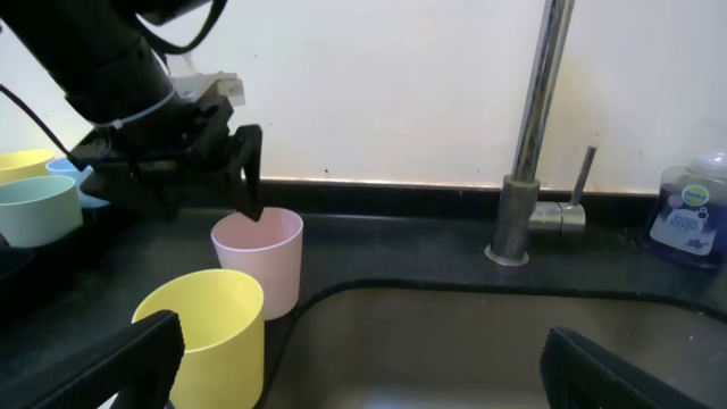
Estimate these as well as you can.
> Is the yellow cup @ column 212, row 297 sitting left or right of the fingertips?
Left
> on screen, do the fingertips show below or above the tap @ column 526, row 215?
Below
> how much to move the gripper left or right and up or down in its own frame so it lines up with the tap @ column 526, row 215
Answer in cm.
17.2 centimetres to the right and 12.0 centimetres down
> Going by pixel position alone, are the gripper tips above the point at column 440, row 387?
Yes
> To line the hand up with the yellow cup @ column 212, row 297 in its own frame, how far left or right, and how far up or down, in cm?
10.9 centimetres to the left and 10.6 centimetres down
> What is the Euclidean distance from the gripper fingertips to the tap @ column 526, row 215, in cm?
35.2 centimetres
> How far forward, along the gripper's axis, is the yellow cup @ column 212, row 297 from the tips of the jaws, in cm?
13.3 centimetres
